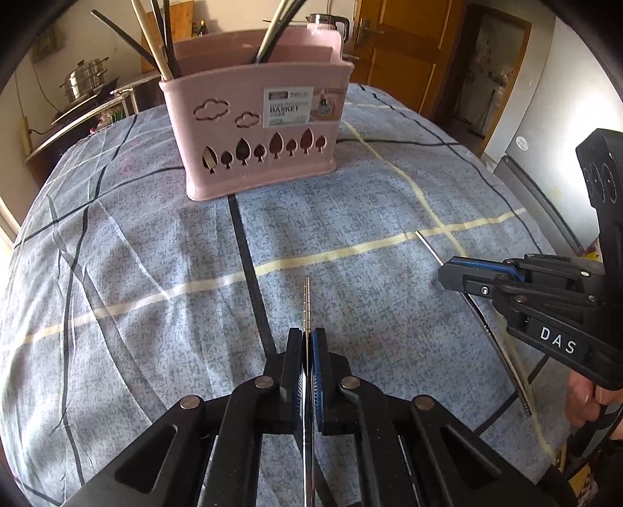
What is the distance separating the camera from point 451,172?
247 millimetres

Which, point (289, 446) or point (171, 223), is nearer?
point (289, 446)

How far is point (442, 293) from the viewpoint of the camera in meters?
0.15

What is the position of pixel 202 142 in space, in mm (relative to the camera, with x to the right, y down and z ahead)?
(-79, -98, 147)

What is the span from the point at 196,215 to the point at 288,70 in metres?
0.13

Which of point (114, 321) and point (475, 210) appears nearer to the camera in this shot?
point (114, 321)

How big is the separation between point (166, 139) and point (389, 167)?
11.15 inches

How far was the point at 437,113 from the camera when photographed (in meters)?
2.12

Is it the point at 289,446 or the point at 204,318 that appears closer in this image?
the point at 289,446

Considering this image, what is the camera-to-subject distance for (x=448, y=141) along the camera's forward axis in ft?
1.00

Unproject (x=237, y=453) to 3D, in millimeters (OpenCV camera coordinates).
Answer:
(-18, 47, 47)

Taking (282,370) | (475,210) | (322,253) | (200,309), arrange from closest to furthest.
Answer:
(282,370) < (200,309) < (322,253) < (475,210)

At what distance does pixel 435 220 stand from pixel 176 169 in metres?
0.26

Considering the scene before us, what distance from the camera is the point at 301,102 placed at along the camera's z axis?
150 mm

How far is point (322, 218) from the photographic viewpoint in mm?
182

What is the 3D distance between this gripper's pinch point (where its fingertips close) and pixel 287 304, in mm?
24

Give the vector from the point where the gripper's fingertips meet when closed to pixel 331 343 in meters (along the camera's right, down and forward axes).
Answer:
(0.013, 0.005, 0.001)

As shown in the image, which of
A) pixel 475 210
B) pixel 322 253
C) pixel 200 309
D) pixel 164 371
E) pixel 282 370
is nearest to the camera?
pixel 282 370

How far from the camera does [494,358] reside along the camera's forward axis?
0.13 m

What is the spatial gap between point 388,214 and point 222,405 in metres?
0.18

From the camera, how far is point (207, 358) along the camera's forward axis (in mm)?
119

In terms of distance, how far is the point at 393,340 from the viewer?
13.5 cm

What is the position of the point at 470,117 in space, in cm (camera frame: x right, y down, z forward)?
(234.0, -225.1, 232.0)

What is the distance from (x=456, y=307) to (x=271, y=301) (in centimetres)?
12.9

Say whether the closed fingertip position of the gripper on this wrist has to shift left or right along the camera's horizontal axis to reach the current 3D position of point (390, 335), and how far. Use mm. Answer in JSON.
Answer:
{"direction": "right", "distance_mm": 50}

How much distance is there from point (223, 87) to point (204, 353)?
0.555ft

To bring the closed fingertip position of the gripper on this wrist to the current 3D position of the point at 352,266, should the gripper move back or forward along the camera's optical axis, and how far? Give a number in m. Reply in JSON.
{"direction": "forward", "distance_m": 0.030}
